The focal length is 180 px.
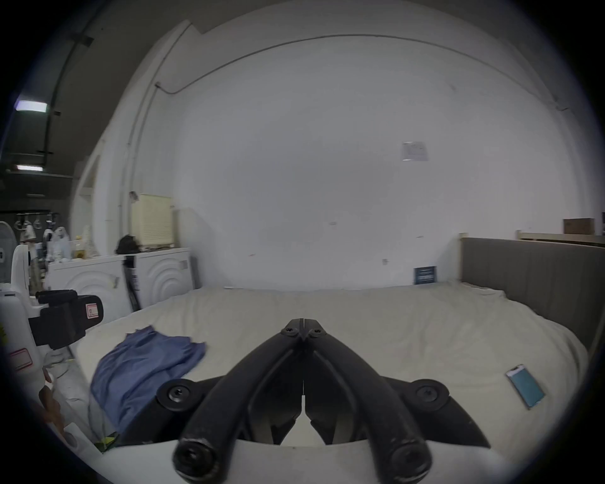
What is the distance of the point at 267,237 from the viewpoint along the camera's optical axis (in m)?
1.337

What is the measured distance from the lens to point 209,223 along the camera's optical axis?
4.823ft

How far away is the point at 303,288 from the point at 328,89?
1.662m

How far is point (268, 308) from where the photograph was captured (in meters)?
0.899

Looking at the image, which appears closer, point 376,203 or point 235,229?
point 376,203

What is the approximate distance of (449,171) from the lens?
0.983 metres

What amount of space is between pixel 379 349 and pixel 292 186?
1.144m

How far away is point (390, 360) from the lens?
400mm

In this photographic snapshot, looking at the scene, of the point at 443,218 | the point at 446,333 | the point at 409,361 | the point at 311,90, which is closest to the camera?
the point at 409,361

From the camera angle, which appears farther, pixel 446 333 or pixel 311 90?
pixel 311 90

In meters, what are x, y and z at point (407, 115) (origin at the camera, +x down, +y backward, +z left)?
(-1.005, -1.025, -0.834)

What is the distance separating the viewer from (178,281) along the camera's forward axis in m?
1.217

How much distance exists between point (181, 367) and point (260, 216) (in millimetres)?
1131

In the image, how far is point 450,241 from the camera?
1.012 m

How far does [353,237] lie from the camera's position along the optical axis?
1.188m

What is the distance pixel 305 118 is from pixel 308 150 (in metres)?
0.303

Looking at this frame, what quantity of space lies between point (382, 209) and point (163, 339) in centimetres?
140.7

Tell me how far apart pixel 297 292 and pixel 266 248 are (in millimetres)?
417

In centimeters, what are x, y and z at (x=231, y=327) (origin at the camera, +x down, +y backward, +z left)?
(36.6, -67.3, 30.4)

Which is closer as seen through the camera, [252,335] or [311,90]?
[252,335]

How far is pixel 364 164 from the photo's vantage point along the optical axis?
114.4 centimetres

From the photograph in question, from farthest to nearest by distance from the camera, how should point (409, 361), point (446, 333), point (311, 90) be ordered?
point (311, 90)
point (446, 333)
point (409, 361)

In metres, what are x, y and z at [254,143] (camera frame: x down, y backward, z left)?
(-0.833, -1.327, 0.403)
